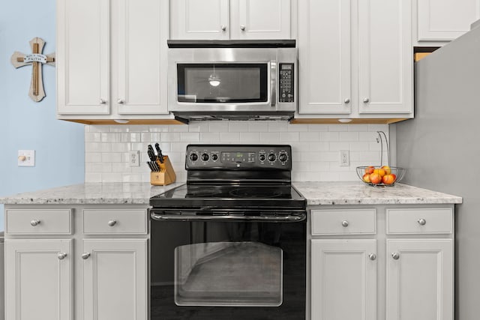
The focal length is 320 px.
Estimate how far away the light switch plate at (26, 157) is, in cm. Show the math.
Edge pixels: (17, 158), (35, 158)
True span ≈ 13.2 cm
Apparent span = 35 - 17 = 18 px
Distance = focal length * true span / apparent span = 320 * 13.2 / 18 = 234.7 cm
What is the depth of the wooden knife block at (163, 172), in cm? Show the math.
Edge pixels: (163, 155), (163, 186)
True span ≈ 20.2 cm
Apparent span = 186 - 155 = 31 px
Distance = focal length * true span / apparent span = 320 * 20.2 / 31 = 208.5 cm
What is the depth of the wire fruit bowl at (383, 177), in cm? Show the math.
Edge pixels: (356, 174), (404, 174)
True span ≈ 29.9 cm
Apparent span = 404 - 356 = 48 px
Distance = focal length * true span / apparent span = 320 * 29.9 / 48 = 199.3 cm
